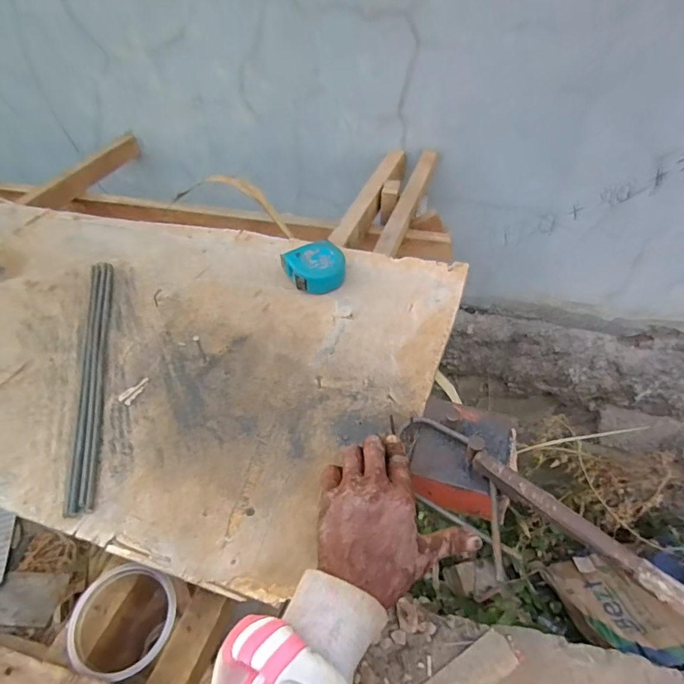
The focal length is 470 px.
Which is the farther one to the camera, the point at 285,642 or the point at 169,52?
the point at 169,52

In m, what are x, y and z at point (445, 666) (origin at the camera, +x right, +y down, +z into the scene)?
(0.263, 0.825, 1.204)

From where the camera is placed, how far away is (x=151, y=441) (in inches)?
20.62

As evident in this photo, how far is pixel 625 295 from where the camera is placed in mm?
1322

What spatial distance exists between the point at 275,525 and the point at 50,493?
24.0cm

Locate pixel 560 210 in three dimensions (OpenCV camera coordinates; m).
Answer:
(0.548, -0.331, 1.191)

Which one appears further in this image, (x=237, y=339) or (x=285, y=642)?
(x=237, y=339)

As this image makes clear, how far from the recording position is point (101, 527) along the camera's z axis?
17.96 inches

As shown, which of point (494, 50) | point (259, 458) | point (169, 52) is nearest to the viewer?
point (259, 458)

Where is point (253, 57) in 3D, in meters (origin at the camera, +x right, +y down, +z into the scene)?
(-0.208, -0.670, 1.116)

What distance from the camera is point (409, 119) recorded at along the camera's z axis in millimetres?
1120

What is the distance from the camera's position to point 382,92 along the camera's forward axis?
1.09 metres

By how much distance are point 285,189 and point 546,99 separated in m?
0.69

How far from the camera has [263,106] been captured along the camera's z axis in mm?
1193

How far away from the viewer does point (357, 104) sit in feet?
3.71

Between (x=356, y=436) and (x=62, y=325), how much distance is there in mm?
446

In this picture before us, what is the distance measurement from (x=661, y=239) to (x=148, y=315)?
47.55 inches

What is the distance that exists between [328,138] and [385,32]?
0.902ft

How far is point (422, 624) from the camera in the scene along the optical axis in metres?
1.24

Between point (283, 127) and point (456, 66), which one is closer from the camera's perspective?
point (456, 66)

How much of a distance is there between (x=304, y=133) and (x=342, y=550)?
109.3 cm

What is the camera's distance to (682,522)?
5.649 ft

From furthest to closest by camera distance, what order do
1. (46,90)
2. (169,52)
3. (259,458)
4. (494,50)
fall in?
(46,90)
(169,52)
(494,50)
(259,458)
